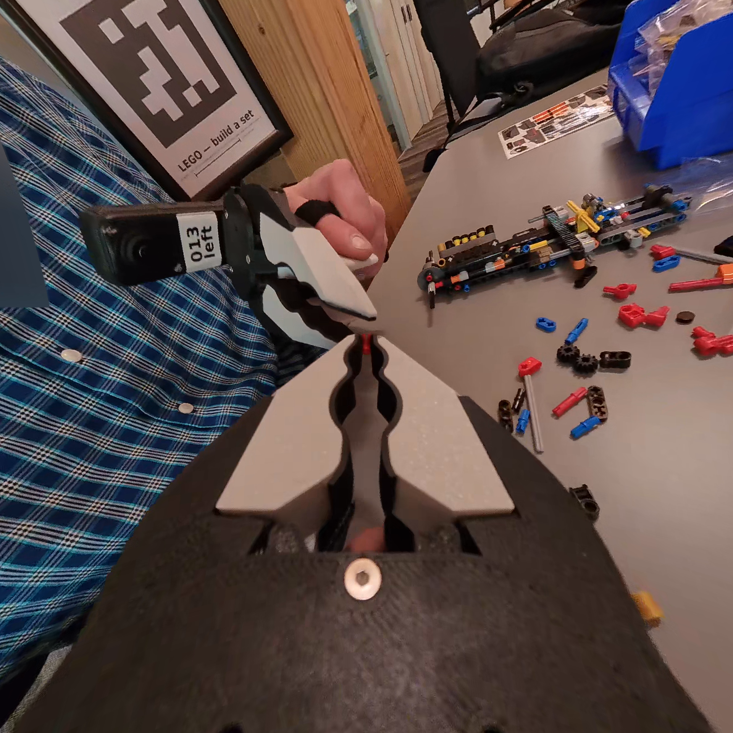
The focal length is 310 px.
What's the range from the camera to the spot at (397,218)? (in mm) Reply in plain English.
Its depth is about 745 mm.
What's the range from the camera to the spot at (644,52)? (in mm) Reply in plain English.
Its depth is about 346 mm.
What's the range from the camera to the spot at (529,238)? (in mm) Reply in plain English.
Its depth is about 301 mm.
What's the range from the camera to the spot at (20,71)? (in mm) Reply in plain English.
Its depth is about 255 mm.
